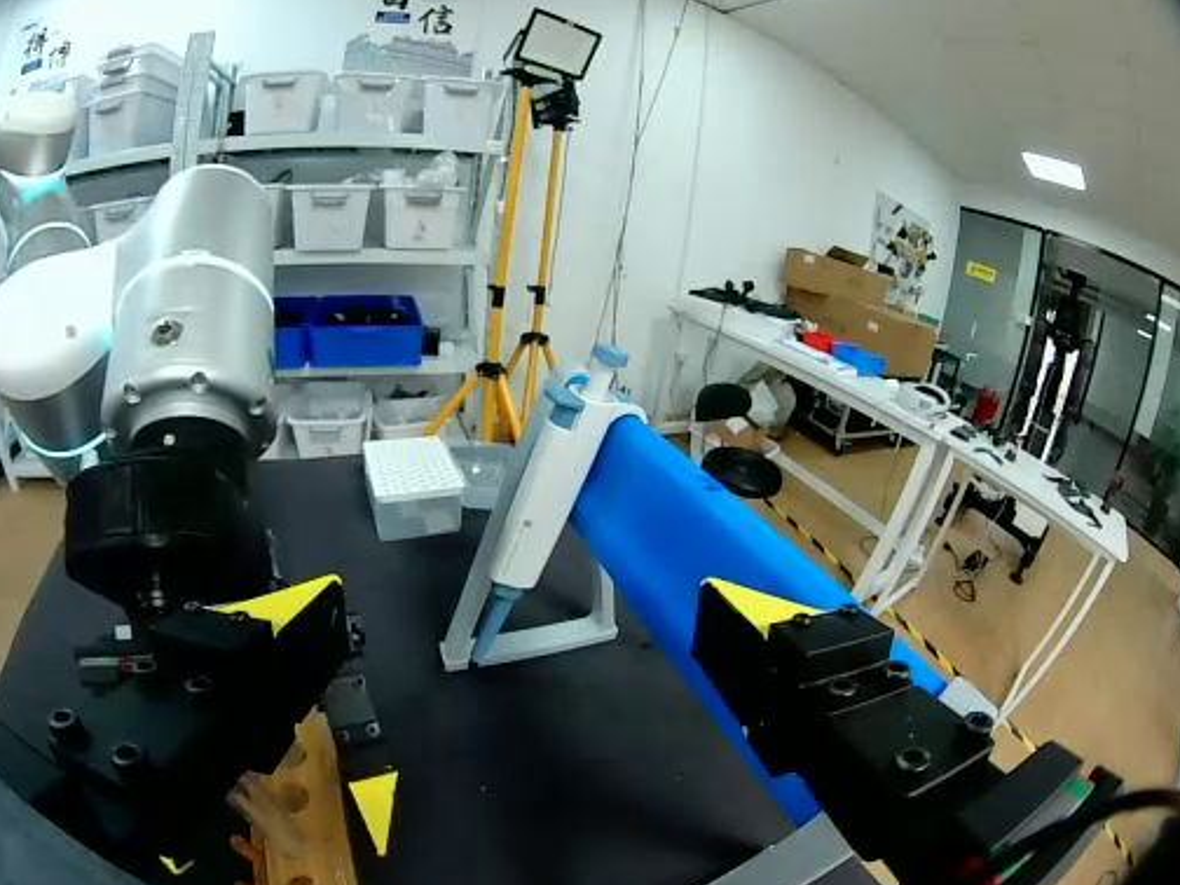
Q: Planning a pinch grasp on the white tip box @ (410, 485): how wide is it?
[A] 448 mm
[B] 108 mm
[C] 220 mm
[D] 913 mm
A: [B] 108 mm
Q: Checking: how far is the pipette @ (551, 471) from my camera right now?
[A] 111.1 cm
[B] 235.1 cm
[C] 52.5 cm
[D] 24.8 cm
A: [D] 24.8 cm
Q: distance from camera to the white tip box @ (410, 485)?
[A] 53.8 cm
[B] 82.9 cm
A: [A] 53.8 cm
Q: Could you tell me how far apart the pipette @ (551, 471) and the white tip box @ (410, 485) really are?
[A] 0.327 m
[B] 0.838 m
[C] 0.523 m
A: [A] 0.327 m
